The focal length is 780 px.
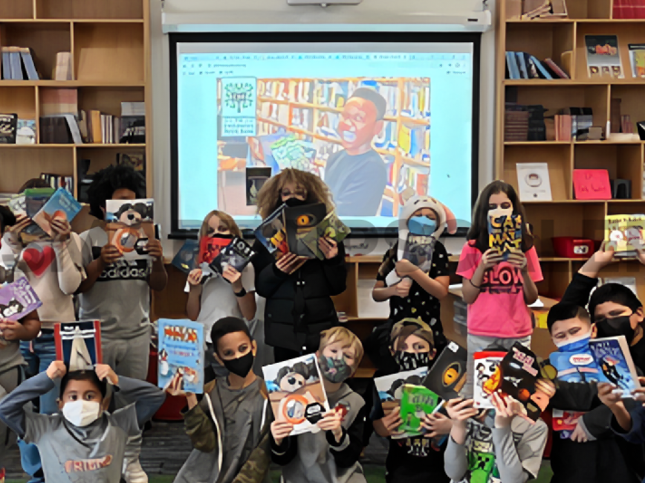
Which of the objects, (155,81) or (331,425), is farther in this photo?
(155,81)

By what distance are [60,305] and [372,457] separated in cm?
170

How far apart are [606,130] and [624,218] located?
273cm

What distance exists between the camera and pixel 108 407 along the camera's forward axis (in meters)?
2.60

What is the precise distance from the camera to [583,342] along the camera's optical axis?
245 cm

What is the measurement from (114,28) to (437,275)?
3.04 m

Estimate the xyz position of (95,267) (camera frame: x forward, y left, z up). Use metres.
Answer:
(2.97, 0.88, -0.10)

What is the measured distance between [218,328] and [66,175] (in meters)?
2.85

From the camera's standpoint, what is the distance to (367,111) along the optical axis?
5.21 metres

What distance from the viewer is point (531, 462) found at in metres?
2.53

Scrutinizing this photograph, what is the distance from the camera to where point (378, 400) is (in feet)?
9.07

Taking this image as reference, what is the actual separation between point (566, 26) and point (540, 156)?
0.85 metres

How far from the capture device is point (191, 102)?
5.06 m

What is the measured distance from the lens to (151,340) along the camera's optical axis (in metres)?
3.48

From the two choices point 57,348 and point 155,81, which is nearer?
point 57,348

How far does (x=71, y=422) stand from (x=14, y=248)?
0.70 m

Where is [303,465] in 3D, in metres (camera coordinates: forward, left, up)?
(2.70, 0.07, -0.77)

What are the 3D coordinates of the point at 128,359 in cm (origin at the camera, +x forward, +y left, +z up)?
(308, 78, -47)

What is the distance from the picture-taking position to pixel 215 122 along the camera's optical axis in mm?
5094

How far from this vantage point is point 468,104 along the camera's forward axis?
529cm

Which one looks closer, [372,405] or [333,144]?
[372,405]
